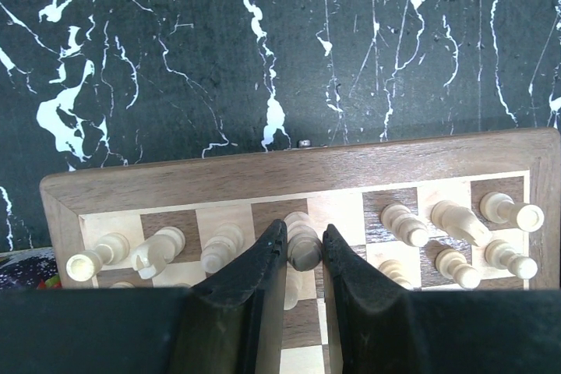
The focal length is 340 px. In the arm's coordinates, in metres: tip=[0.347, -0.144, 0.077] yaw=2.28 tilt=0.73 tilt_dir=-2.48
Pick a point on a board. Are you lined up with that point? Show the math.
Board: pixel (336, 183)
Spot straight below the gripper: (304, 230)
Offset right in the image ≈ 0.019 m
Offset up in the image ≈ 0.016 m
Image right, in the arm's axes = (cos(yaw), sin(yaw)) = (cos(2.28), sin(2.28)) = (-0.651, 0.759)
Image up, in the arm's axes = (-sin(yaw), cos(yaw)) = (-0.759, -0.651)
Move = offset right × image right + offset up × image up = 0.019 × (-0.651, 0.759) + 0.016 × (-0.759, -0.651) = (-0.025, 0.004) m
Target = tip + move = (0.347, -0.144) + (-0.025, 0.004) = (0.322, -0.140) m
Distance to move = √((-0.025)² + 0.004²) = 0.025 m
Lined up (within 0.02 m)? 0.025 ≥ 0.02, so no
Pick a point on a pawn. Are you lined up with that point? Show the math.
Pawn: pixel (502, 257)
Spot straight below the gripper: (304, 230)
Offset right in the image ≈ 0.109 m
Offset up in the image ≈ -0.024 m
Image right, in the arm's axes = (cos(yaw), sin(yaw)) = (cos(2.28), sin(2.28)) = (-0.651, 0.759)
Image up, in the arm's axes = (-sin(yaw), cos(yaw)) = (-0.759, -0.651)
Move = offset right × image right + offset up × image up = 0.109 × (-0.651, 0.759) + (-0.024) × (-0.759, -0.651) = (-0.053, 0.098) m
Target = tip + move = (0.347, -0.144) + (-0.053, 0.098) = (0.294, -0.046) m
Distance to move = √((-0.053)² + 0.098²) = 0.111 m
Lined up (within 0.02 m)? 0.111 ≥ 0.02, so no
